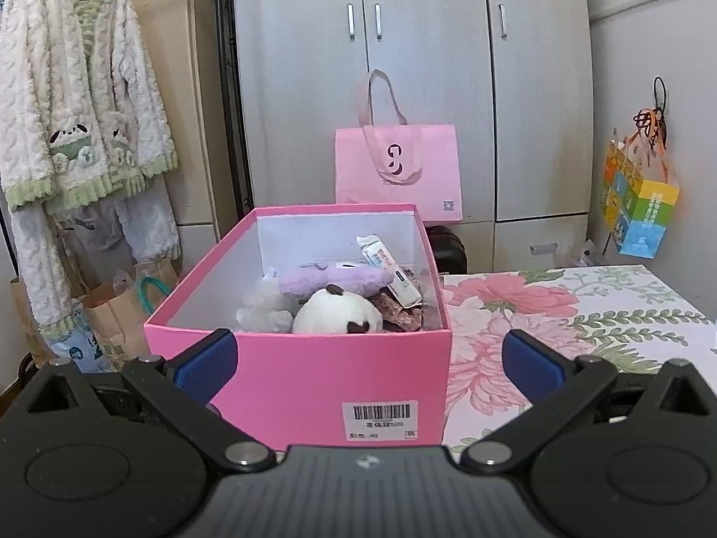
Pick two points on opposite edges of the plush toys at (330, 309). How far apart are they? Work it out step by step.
True size: about 6.9 cm
Edge pixels: (300, 309), (377, 309)
Size in pixels = 377 - 300 = 77 px
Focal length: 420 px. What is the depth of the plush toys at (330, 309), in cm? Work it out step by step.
Depth = focal length * true size / size in pixels = 420 * 6.9 / 77 = 37.6 cm
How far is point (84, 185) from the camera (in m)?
0.81
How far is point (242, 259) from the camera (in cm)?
46.0
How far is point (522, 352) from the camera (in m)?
0.12
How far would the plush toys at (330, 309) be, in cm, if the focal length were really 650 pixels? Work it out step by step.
Depth = focal length * true size / size in pixels = 650 * 6.9 / 77 = 58.2 cm
